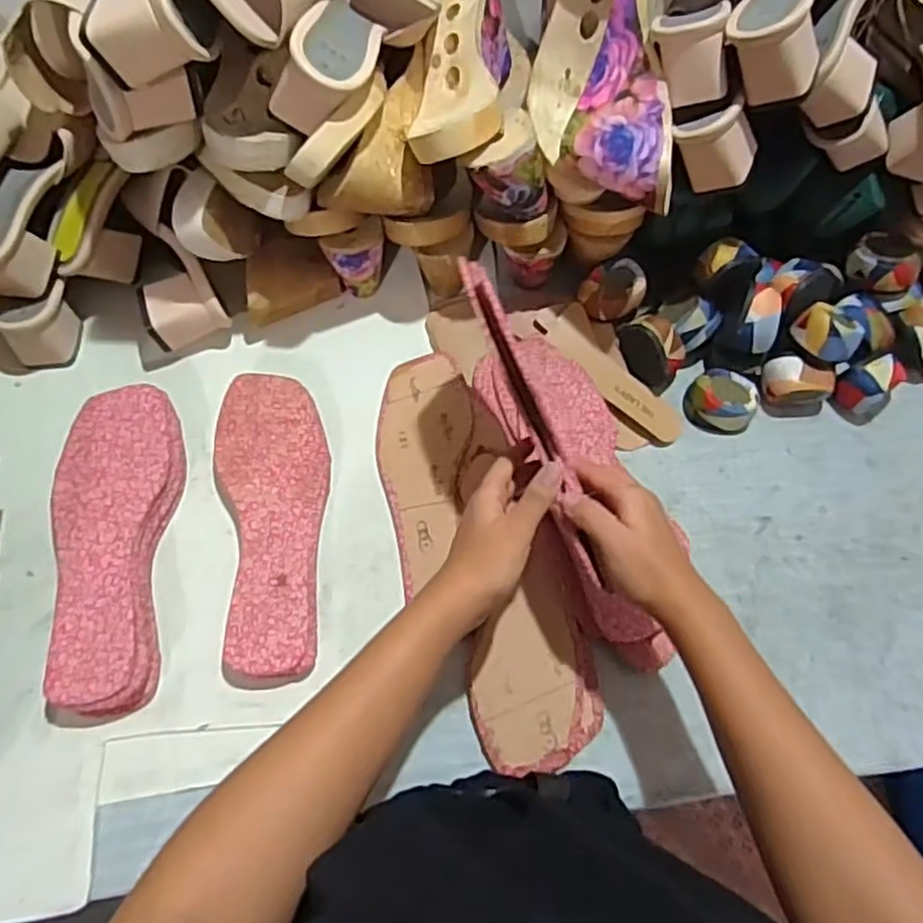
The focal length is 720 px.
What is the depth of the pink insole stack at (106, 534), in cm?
56.3
